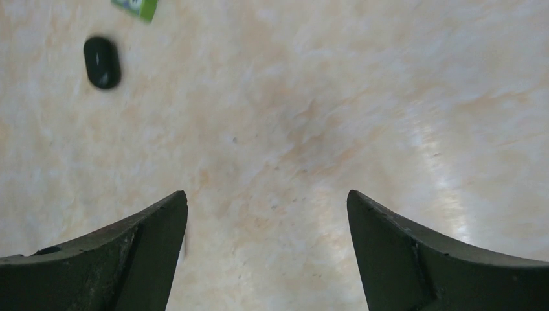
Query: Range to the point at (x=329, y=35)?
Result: Depth: 28 cm.
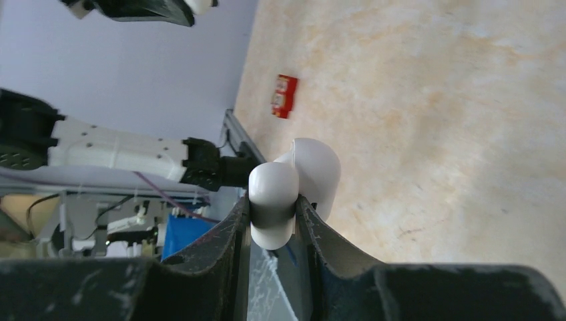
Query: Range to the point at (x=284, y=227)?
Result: Depth: 14 cm.
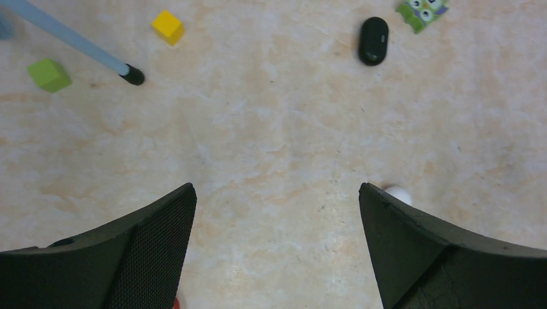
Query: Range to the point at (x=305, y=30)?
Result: Depth: 38 cm.
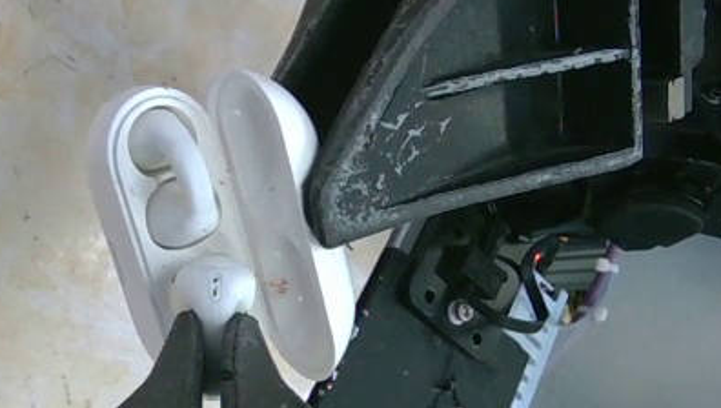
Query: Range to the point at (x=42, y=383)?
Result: Depth: 29 cm.
